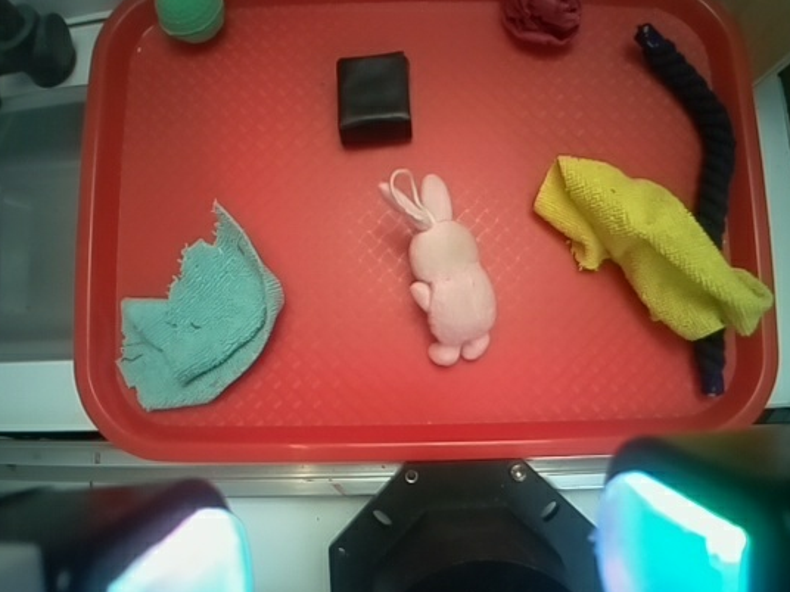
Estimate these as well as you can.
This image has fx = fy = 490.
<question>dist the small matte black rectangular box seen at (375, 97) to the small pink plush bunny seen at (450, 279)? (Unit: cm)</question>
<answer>11.5</answer>
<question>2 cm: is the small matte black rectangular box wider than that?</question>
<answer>Yep.</answer>
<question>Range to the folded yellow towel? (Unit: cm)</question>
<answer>24.6</answer>
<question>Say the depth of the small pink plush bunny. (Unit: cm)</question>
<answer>24.9</answer>
